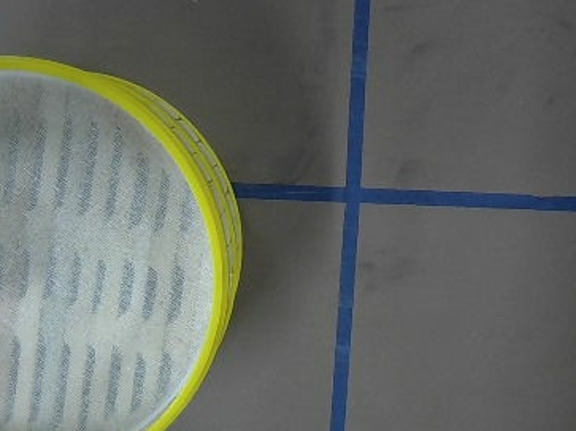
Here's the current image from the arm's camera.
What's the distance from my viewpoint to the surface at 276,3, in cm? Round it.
Maybe 46 centimetres.
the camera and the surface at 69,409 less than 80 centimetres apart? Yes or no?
yes
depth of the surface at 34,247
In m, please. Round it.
0.39 metres or so.
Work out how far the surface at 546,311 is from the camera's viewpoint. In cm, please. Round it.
Estimated at 49 centimetres.
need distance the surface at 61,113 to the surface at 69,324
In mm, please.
It comes to 114 millimetres.
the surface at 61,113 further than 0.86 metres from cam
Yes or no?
no
